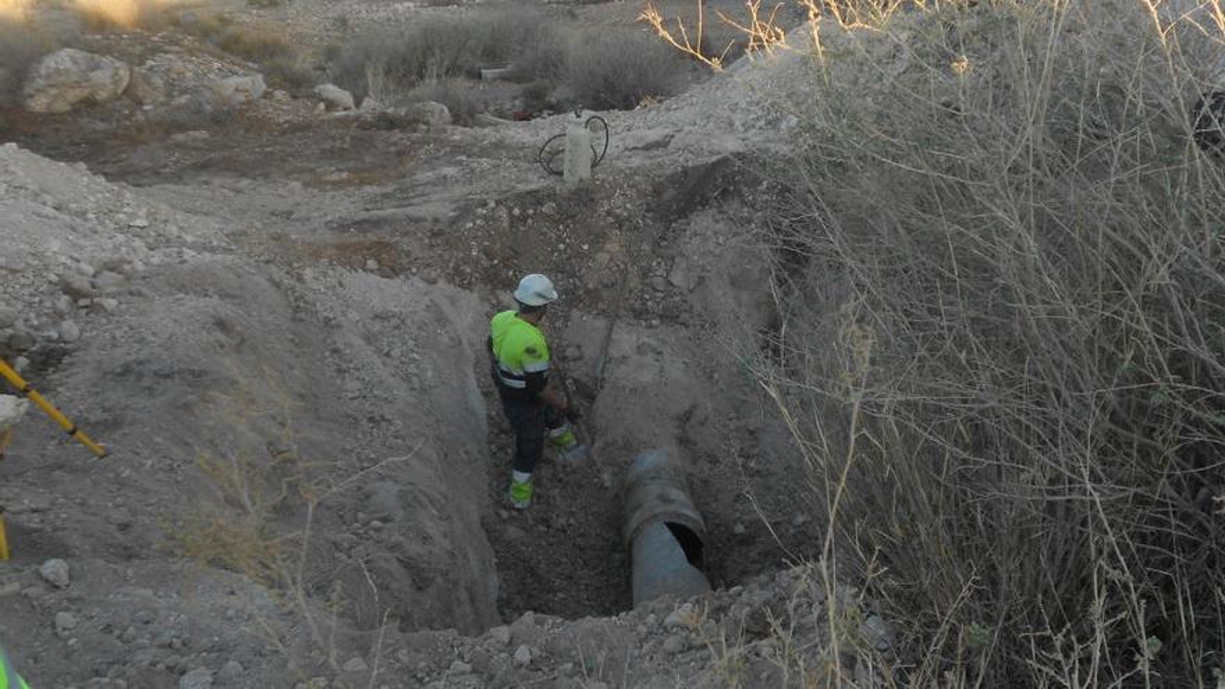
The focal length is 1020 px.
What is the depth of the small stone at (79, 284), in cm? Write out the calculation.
Edge pixels: (59, 286), (94, 286)
Actual size ≈ 18.5 cm
Size in the image = 94 − 59 = 35 px
Distance from the camera = focal length × actual size / size in the image = 1020 × 18.5 / 35 = 539.1 cm
